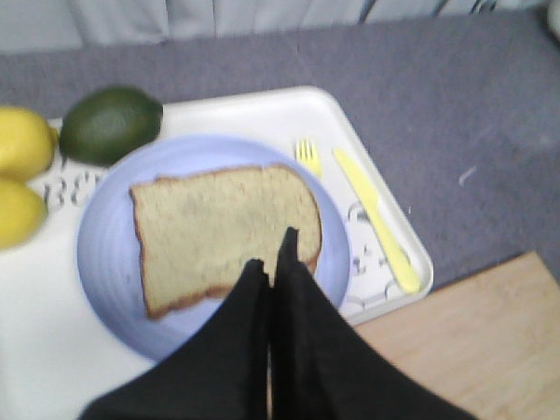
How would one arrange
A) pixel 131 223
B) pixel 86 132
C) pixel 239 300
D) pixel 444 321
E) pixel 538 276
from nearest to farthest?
pixel 239 300 < pixel 86 132 < pixel 131 223 < pixel 444 321 < pixel 538 276

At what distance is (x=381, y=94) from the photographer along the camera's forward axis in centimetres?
56.7

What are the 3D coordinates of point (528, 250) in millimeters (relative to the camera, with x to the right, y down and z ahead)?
(274, 44, 510)

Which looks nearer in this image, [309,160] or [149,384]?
[149,384]

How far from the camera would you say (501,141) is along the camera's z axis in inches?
23.03

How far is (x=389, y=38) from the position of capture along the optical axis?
630mm

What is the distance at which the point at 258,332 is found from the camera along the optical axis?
92 mm

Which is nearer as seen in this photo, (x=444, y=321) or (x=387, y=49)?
(x=444, y=321)

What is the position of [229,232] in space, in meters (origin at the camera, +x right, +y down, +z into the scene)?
(-0.038, 0.017, 0.350)

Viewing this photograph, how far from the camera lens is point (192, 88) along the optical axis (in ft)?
1.596

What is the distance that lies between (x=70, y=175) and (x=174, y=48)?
0.197m

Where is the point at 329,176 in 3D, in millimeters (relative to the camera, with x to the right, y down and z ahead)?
(52, -35, 478)

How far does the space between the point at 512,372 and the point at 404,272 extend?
0.403 feet

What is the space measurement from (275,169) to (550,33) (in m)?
0.646

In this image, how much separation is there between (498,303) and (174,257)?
0.311 metres

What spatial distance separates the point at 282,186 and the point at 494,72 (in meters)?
0.455

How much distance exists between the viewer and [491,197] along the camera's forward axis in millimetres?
532

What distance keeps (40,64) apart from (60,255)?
207 mm

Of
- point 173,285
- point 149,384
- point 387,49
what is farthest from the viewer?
point 387,49

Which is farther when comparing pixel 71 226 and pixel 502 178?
pixel 502 178

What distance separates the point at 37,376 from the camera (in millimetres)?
325

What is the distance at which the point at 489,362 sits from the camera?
41.3 centimetres

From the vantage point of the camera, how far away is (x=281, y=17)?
1.819 feet
